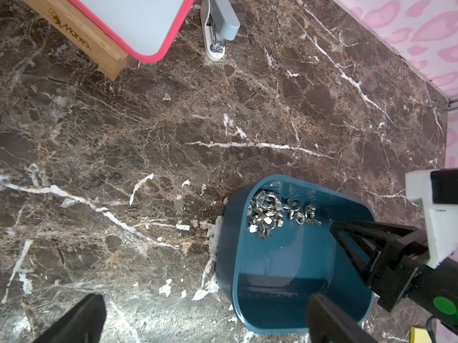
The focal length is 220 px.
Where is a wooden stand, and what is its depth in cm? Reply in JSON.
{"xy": [53, 6], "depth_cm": 16.9}
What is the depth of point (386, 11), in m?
0.423
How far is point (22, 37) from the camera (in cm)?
20.8
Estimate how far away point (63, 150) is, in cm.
21.8
